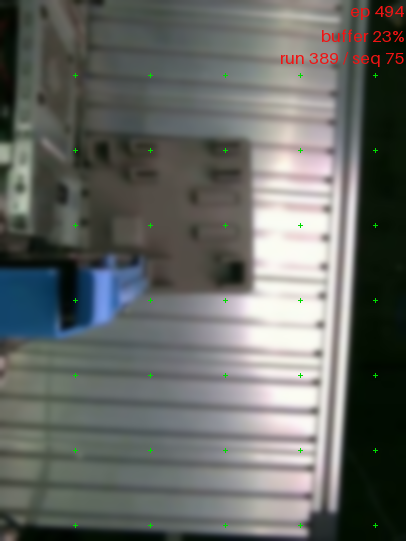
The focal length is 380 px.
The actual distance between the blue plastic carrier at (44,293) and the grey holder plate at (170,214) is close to 0.405 m.
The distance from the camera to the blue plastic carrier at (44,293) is 0.109 m.
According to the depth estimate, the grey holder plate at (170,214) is 0.506 m from the camera.
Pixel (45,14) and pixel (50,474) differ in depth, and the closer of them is pixel (45,14).
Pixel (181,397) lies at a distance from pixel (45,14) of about 0.465 m.
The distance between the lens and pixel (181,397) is 0.521 m.
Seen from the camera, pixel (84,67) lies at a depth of 0.482 m.
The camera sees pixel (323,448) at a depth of 0.530 m.
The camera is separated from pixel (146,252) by 0.505 m.
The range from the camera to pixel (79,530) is 1.298 m.
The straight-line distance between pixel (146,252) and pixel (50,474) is 0.331 m.
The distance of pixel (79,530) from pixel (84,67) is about 1.441 m.
